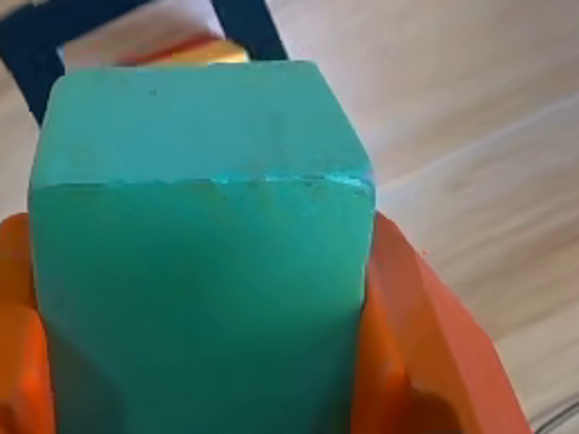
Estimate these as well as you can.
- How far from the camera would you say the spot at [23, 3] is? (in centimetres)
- 32.3 centimetres.
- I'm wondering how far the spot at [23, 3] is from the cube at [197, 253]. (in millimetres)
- 246 millimetres.
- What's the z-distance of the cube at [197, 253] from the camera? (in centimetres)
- 11.0 centimetres.
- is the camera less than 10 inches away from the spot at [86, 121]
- Yes.
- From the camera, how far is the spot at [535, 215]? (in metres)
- 0.405 metres.
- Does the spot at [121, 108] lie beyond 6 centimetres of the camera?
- Yes.
